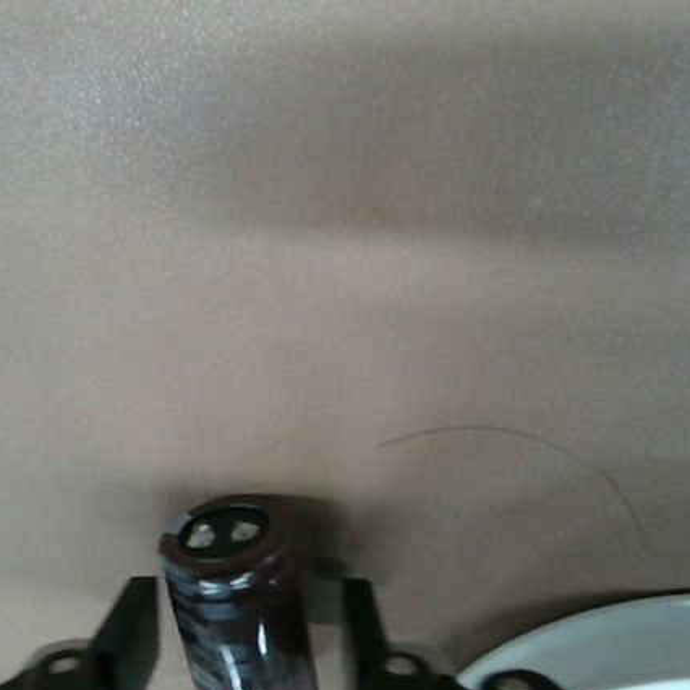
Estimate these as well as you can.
dark cylindrical capacitor pixel: (240,640)
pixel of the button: button not visible
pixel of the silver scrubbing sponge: not in this picture
